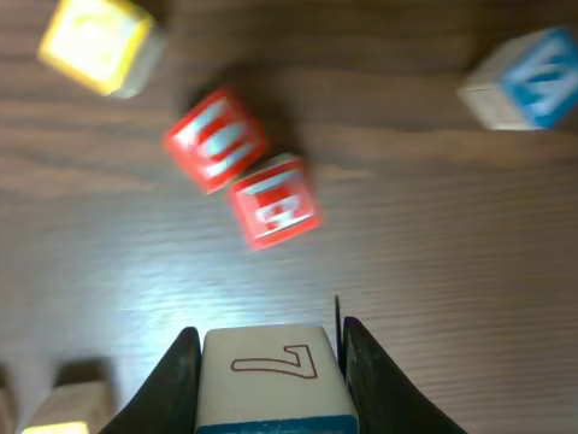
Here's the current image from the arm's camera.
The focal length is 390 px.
Is point x=118, y=320 at a shallower depth than the blue-edged cube near x=271, y=355?
[A] No [B] Yes
A
What's the distance to point x=417, y=119 from the camera position?
[A] 0.19 m [B] 0.32 m
A
Which is farther out, point x=465, y=189 or point x=105, y=83?
[A] point x=105, y=83 [B] point x=465, y=189
B
How far off is point x=153, y=310 from whoever took this picture?
[A] 0.20 m [B] 0.13 m
A
Depth estimate for point x=335, y=31, please.
[A] 0.80 m [B] 0.48 m [C] 0.18 m [D] 0.29 m
C
Measure the straight-line distance from the blue-edged cube near x=271, y=355 to point x=105, y=83.
[A] 0.06 m [B] 0.12 m
B
Can you tell if point x=300, y=240 is more than 0.5 m away from the camera?
[A] Yes [B] No
B
Judging from the image, how far is point x=118, y=320 from point x=300, y=240?
[A] 0.10 m [B] 0.19 m
A
